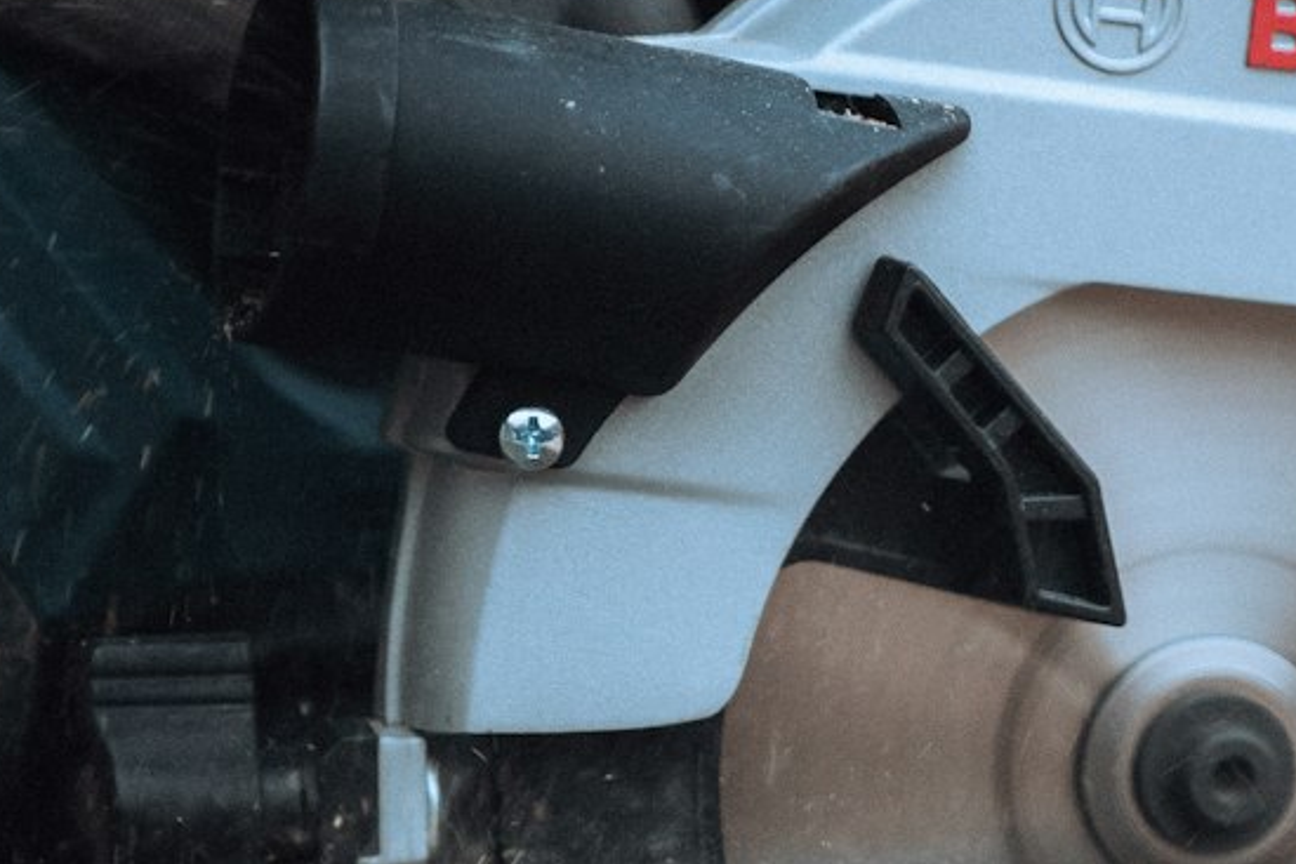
distance from camera to the black plastic lever near column 960, row 469? No need to be exact. -> 593 millimeters
In this picture, how far from the camera is the saw blade near column 1250, row 672? No need to be exact. -> 625 millimeters
Given 800 millimeters, is the blade guard near column 1247, row 173 nearer the camera than that? Answer yes or no. -> yes
